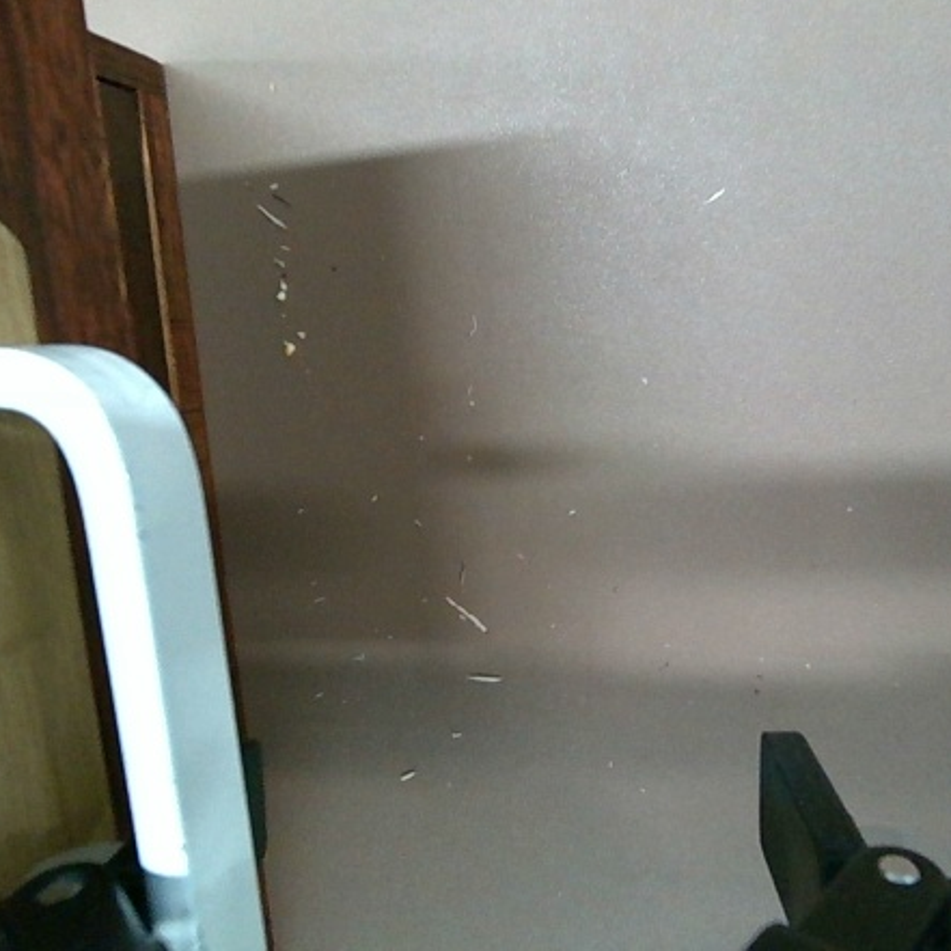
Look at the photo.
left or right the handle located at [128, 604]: left
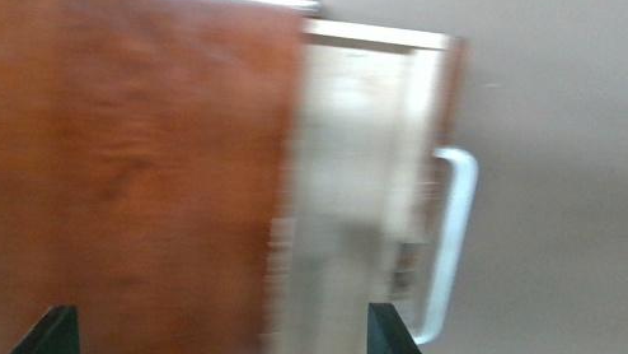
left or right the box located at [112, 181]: left
